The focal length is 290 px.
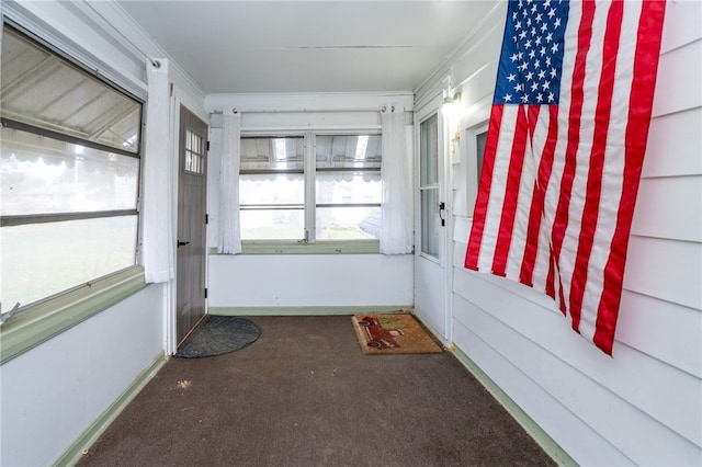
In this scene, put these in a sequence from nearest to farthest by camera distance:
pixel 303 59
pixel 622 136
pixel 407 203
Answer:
pixel 622 136 → pixel 303 59 → pixel 407 203

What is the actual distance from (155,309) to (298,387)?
1364mm

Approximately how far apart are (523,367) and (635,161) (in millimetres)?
1296

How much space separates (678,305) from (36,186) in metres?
2.78

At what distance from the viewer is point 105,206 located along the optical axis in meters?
1.93

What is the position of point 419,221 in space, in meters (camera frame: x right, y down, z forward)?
(0.81, -0.14, 3.43)

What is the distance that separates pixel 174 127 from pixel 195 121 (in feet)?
1.98

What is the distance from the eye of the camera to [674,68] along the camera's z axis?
1031 mm

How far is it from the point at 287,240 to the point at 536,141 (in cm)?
281

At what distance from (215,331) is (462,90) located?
3.29 metres

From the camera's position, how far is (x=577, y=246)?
1258 mm

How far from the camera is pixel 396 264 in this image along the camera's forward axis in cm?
356

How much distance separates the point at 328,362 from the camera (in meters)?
2.45

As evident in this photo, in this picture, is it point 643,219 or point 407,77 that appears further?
point 407,77

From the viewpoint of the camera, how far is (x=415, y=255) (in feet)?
11.5

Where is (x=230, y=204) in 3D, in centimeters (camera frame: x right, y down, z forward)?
(-138, -33, 332)

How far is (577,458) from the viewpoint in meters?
1.41

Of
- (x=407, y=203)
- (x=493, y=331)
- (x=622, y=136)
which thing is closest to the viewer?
(x=622, y=136)

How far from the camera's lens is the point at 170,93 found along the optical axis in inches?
97.2

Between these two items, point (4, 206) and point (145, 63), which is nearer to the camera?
point (4, 206)

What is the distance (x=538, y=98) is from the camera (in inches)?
58.8

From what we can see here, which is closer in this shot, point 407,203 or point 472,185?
point 472,185

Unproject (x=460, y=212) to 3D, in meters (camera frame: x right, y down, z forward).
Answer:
(0.92, -0.18, 2.46)
